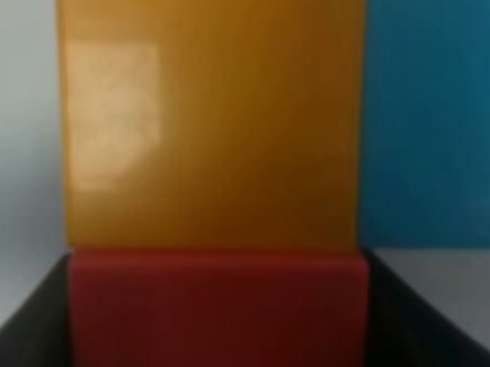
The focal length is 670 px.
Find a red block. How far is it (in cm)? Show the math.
Location: (218, 309)
Opposite edges: (70, 313), (366, 313)
Size in pixels = 366 - 70 = 296 px
True size ≈ 4.9 cm
Distance from the camera = focal length · true size / size in pixels = 670 · 4.9 / 296 = 11.1 cm
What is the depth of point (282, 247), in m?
0.114
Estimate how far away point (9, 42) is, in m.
0.157
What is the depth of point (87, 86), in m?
0.110
